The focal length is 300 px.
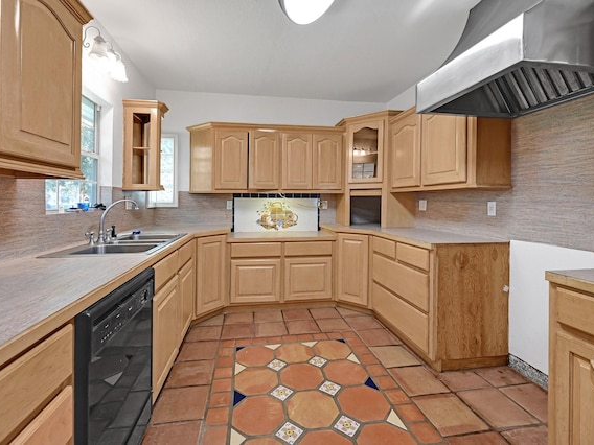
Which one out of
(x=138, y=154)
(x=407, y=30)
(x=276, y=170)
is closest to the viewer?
(x=407, y=30)

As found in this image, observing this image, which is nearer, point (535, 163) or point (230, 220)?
point (535, 163)

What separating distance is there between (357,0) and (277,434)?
262 cm

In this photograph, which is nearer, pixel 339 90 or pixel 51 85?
pixel 51 85

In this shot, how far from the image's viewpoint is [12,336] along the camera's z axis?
0.62m

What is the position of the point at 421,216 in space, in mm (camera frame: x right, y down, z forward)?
(1364, -63, 3304)

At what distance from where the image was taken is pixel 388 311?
274cm

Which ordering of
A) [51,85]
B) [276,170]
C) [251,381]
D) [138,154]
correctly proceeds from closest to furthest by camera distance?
1. [51,85]
2. [251,381]
3. [138,154]
4. [276,170]

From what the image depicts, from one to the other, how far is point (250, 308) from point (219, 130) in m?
2.01

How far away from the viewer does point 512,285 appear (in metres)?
2.14

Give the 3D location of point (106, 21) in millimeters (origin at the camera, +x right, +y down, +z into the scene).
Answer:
(-1447, -1524, 2223)

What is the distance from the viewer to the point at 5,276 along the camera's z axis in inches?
44.3

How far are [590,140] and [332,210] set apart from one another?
251 cm

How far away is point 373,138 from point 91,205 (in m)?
2.81

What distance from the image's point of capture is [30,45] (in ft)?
3.50

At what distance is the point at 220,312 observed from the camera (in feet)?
10.2

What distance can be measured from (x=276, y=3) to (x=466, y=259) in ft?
7.22

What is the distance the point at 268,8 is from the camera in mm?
2068

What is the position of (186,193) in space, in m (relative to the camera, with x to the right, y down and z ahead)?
(-1.34, -0.35, 3.59)

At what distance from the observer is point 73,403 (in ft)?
2.82

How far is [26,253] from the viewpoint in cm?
150

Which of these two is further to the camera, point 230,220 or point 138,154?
point 230,220

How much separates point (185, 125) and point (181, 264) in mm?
2079
